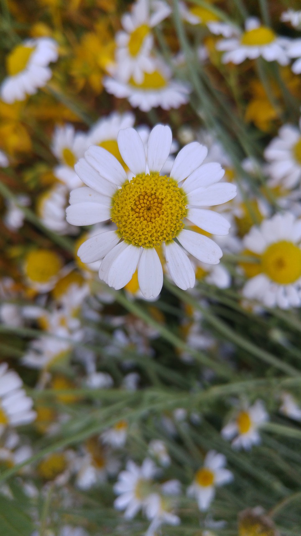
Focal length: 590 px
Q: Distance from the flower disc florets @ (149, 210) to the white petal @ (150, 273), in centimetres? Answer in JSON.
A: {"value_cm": 1.1}
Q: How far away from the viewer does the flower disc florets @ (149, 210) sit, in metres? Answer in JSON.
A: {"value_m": 0.101}
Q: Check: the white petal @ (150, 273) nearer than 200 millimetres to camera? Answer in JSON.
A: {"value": true}
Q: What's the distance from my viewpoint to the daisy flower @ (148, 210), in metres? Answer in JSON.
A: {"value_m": 0.101}
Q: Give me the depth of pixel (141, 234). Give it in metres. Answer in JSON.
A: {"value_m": 0.102}
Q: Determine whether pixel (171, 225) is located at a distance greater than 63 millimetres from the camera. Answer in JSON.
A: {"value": true}
